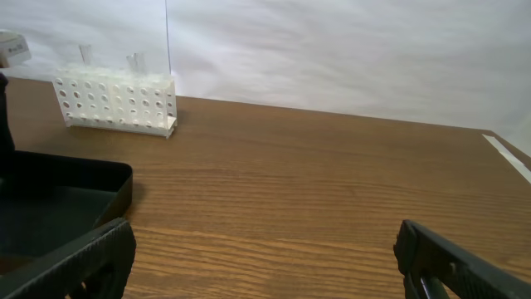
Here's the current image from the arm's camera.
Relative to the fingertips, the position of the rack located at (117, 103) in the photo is higher.
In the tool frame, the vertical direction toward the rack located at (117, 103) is down.
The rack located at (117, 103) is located 43 centimetres from the end effector's fingertips.
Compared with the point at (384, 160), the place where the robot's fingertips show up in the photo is lower.
